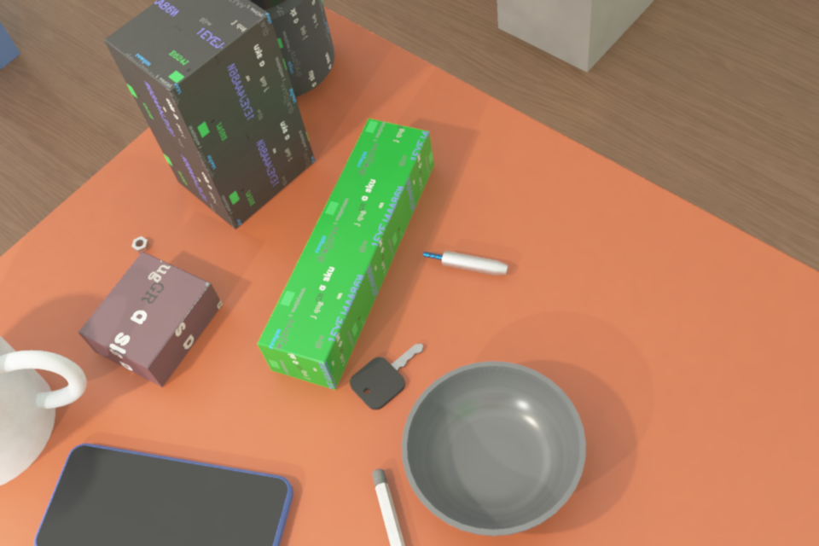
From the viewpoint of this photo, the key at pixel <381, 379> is 58.4 cm away.
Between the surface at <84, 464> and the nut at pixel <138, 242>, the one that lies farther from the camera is the nut at pixel <138, 242>.
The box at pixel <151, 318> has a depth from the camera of 59.5 cm.
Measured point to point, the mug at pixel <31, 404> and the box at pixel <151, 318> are 8.5 cm apart.
